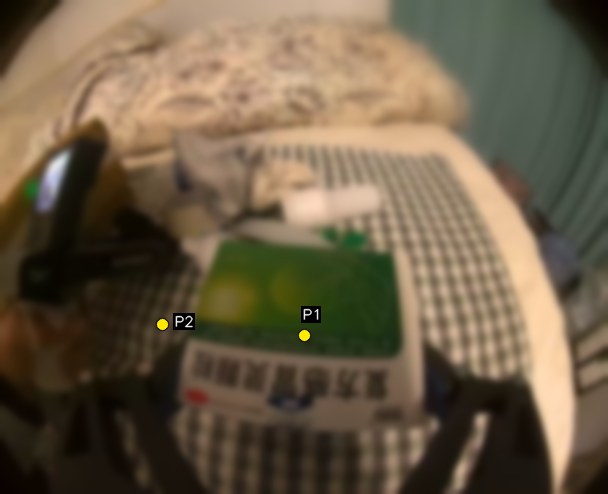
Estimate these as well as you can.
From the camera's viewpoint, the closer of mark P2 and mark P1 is mark P1.
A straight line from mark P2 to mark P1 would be 16.0cm long.
